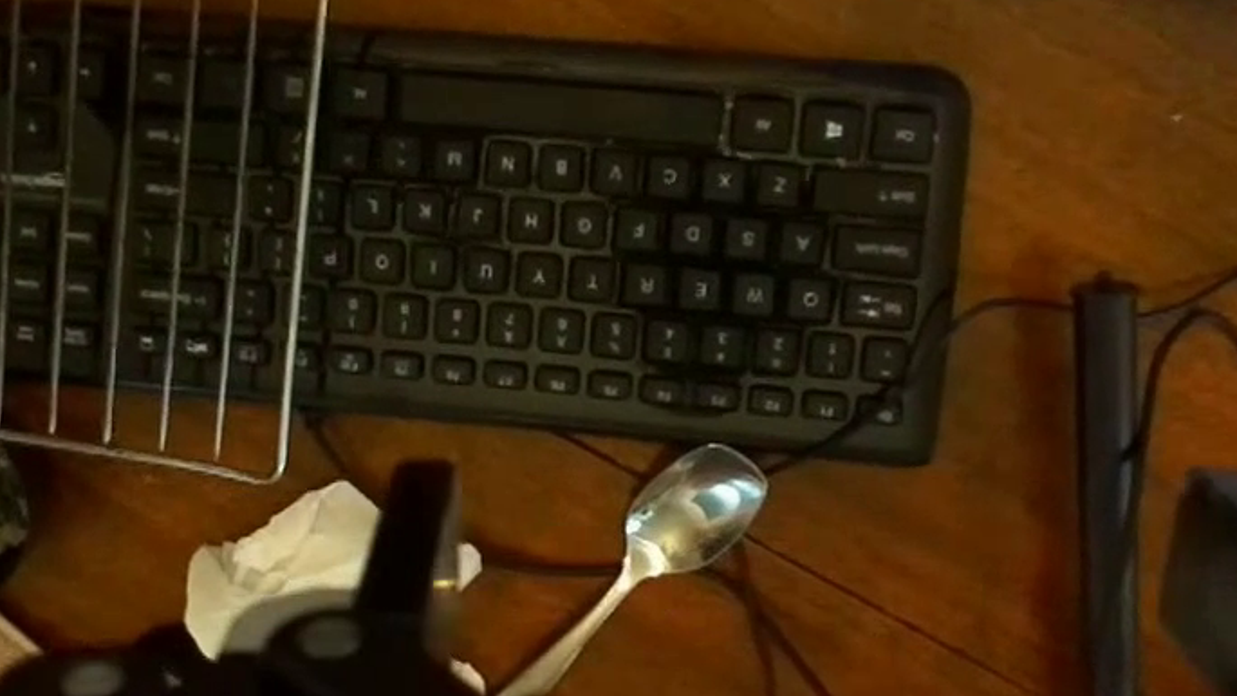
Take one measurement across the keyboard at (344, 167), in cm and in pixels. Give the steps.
Physical size ≈ 13.7 cm
Edges: (323, 409), (357, 29)
Size in pixels = √((357 − 323)² + (409 − 29)²) = 382 px
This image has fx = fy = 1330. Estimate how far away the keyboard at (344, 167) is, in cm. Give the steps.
Depth = focal length × physical size / size in pixels = 1330 × 13.7 / 382 = 47.7 cm
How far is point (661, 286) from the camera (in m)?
0.455
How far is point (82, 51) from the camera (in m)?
0.473
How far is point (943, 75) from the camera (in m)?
0.445
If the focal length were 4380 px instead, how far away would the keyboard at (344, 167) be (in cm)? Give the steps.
Depth = focal length × physical size / size in pixels = 4380 × 13.7 / 382 = 157.1 cm
